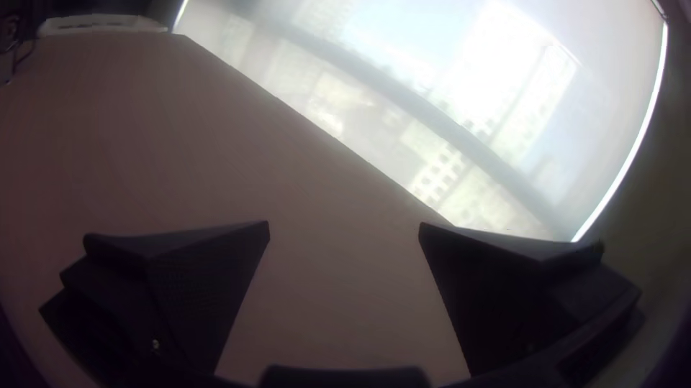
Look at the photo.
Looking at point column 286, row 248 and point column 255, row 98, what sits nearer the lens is point column 286, row 248.
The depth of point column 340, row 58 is 0.653 m.
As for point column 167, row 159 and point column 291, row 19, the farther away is point column 291, row 19.
